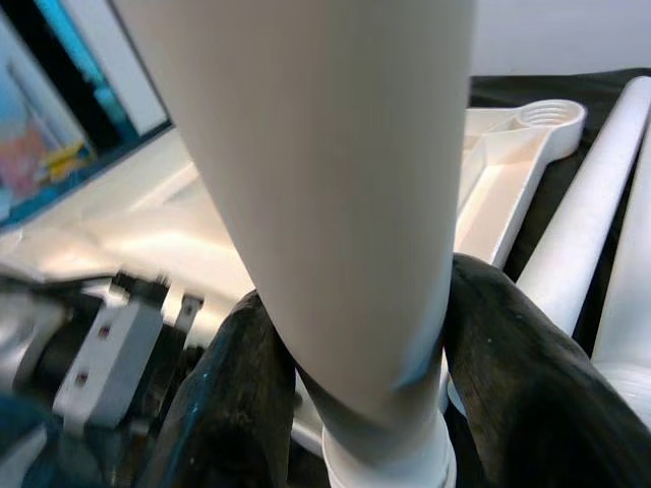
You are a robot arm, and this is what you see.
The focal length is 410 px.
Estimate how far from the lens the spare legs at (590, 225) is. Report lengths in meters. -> 0.291 metres.
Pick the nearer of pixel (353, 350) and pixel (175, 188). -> Pixel (353, 350).
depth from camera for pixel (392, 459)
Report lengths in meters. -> 0.088 metres.
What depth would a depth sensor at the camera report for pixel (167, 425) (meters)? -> 0.058 metres.
